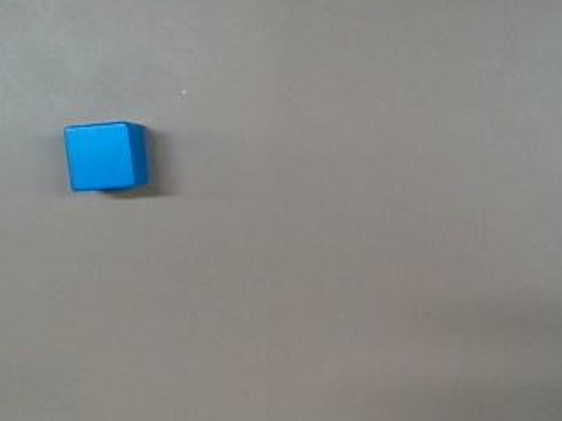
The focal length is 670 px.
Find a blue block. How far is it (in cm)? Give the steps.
Pixel: (105, 153)
Endpoints: (104, 124), (109, 189)
Size in pixels = √((109 − 104)² + (189 − 124)²) = 65 px
Physical size ≈ 4.8 cm
Depth = focal length × physical size / size in pixels = 670 × 4.8 / 65 = 49.5 cm
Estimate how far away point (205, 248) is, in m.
0.559
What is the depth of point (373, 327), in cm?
56.9
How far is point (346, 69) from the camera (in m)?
0.531
